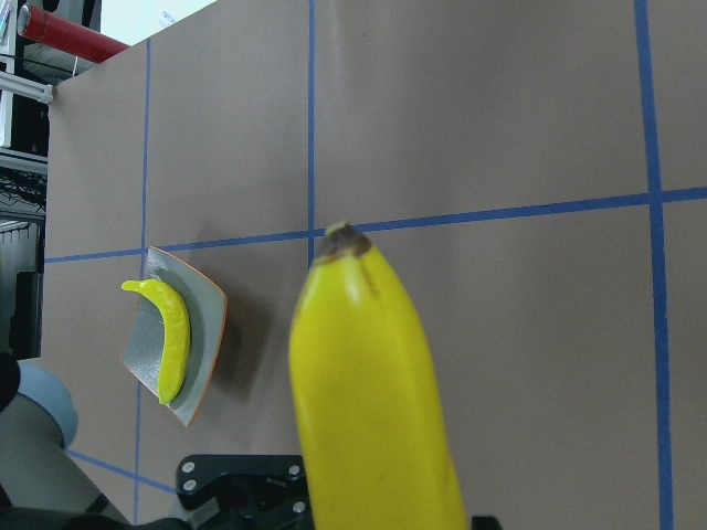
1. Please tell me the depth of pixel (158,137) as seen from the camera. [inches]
36.1 inches.
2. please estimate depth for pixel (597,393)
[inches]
18.4 inches.
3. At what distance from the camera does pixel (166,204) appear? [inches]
35.1 inches.
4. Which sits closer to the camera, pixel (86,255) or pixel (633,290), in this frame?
Pixel (633,290).
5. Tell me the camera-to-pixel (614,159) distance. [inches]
18.5 inches.
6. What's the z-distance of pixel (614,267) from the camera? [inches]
18.3 inches.
